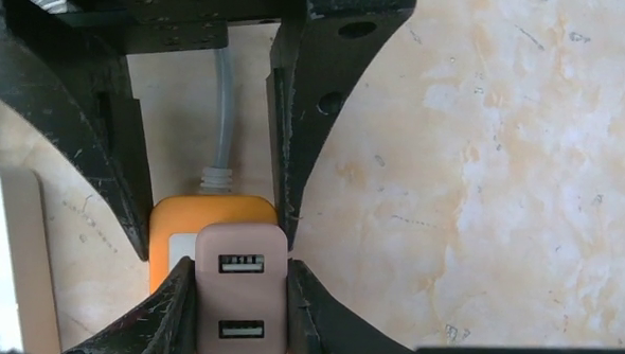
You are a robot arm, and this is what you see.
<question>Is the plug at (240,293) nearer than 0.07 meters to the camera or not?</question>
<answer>No.</answer>
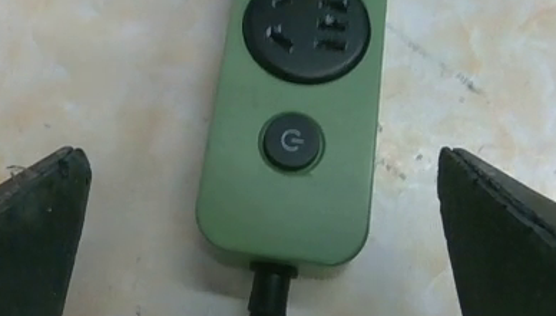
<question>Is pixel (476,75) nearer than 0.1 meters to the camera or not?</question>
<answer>No.</answer>
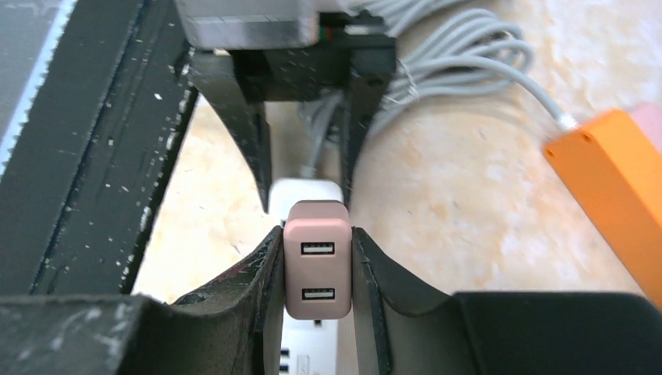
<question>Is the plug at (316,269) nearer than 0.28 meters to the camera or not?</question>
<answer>Yes.</answer>
